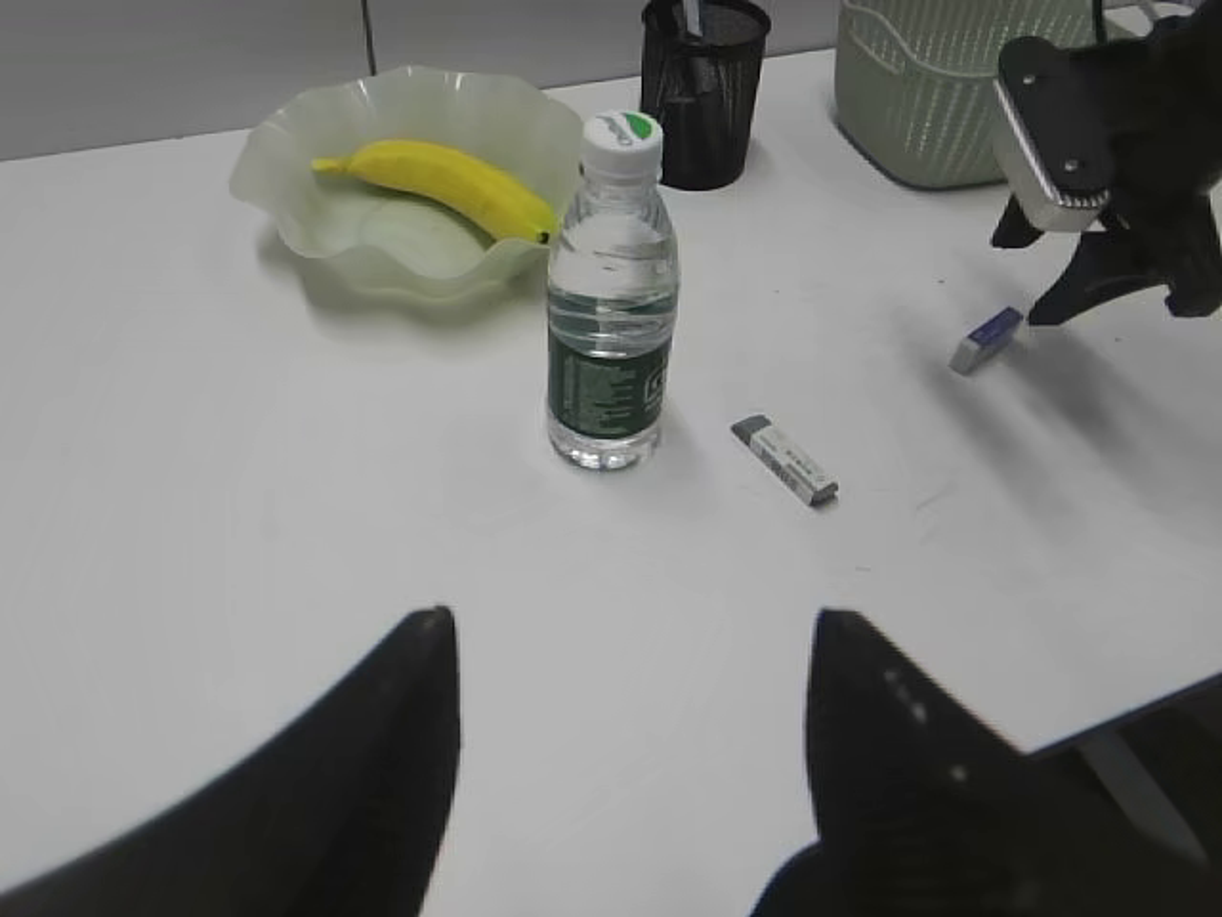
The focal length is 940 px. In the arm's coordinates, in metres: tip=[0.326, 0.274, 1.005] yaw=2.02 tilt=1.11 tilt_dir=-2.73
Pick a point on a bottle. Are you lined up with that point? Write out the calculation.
Bottle: at (611, 318)
Going straight down, the gripper lands: below the picture
Gap right in the picture ≈ 0.007 m
Gap up in the picture ≈ 0.249 m
Picture right, in the arm's axes = (cos(yaw), sin(yaw)) = (cos(2.02), sin(2.02)) = (-0.434, 0.901)
Picture up, in the arm's axes = (-sin(yaw), cos(yaw)) = (-0.901, -0.434)
Move = gap right * picture right + gap up * picture up = 0.007 * (-0.434, 0.901) + 0.249 * (-0.901, -0.434) = (-0.227, -0.102) m
New position = tip + move = (0.326, 0.274) + (-0.227, -0.102) = (0.099, 0.172) m
Distance to move = sqrt((-0.227)^2 + (-0.102)^2) = 0.249 m
Lined up (within 0.02 m)? 0.249 >= 0.02, so no
